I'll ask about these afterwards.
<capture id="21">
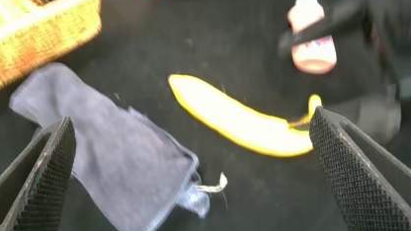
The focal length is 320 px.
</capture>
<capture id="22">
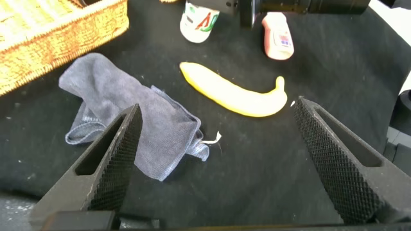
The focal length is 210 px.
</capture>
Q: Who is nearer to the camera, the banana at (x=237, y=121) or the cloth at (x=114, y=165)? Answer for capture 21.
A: the cloth
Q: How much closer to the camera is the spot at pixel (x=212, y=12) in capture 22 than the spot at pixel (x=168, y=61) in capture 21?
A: 0.085 meters
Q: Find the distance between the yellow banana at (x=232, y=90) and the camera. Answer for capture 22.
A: 0.304 meters
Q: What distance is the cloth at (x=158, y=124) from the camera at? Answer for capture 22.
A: 0.233 meters
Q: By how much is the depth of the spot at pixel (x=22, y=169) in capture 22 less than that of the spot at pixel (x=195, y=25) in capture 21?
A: 0.199 meters
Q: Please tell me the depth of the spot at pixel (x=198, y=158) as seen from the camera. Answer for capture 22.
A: 0.281 meters
